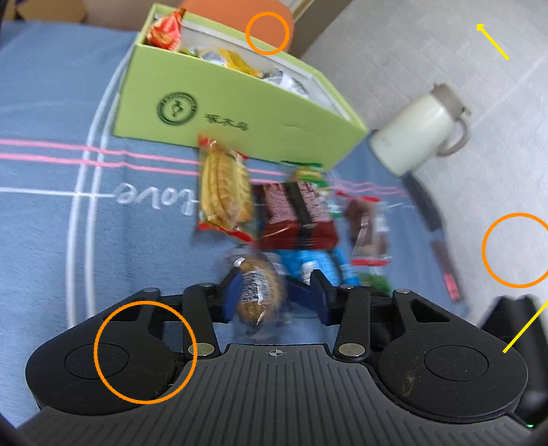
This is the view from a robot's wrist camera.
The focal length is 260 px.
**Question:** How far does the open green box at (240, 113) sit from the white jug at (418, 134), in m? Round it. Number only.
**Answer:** 0.47

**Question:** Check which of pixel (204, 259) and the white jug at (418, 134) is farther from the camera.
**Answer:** white jug at (418, 134)

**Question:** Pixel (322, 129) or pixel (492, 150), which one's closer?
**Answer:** pixel (322, 129)

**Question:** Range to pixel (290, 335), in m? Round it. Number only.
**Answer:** 0.19

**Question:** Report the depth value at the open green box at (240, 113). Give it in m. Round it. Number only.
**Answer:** 0.22

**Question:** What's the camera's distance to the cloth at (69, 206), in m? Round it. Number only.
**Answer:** 0.13

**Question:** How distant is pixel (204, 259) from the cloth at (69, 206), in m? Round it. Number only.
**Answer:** 0.11

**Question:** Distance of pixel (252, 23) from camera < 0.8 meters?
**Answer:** Yes.

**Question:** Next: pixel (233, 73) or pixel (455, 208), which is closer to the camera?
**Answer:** pixel (233, 73)

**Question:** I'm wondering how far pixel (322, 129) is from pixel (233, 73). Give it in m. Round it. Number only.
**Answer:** 0.13

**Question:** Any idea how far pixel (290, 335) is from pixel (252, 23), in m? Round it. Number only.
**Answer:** 0.74

